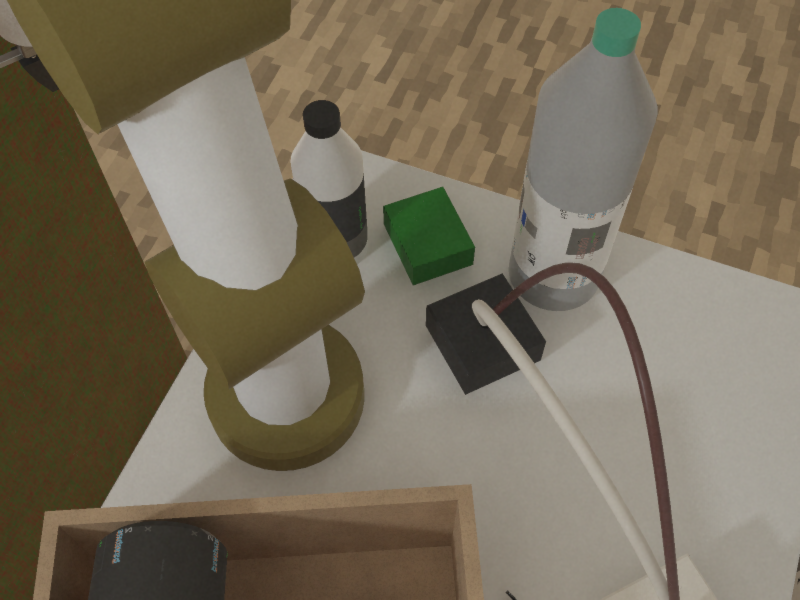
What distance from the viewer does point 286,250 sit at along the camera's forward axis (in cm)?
59.5

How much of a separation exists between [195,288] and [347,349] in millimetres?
238

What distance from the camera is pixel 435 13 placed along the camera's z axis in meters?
2.207

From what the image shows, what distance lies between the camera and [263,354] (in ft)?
2.021

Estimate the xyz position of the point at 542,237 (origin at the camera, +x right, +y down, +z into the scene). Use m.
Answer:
(0.120, -0.053, 0.773)

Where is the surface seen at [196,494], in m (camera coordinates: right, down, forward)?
(-0.171, 0.164, 0.773)

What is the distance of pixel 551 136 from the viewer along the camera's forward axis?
2.214 ft

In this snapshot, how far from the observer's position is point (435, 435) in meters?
0.799

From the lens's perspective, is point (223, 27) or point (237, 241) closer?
point (223, 27)

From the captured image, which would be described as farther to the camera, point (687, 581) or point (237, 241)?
point (687, 581)

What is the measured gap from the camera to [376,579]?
0.734 metres

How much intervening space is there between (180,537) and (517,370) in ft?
1.137

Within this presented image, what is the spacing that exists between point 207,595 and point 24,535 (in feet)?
2.952

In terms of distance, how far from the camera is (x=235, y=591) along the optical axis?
730 mm

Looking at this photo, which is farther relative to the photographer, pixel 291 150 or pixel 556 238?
pixel 291 150

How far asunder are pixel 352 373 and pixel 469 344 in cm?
10.4

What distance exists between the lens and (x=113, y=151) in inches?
78.66
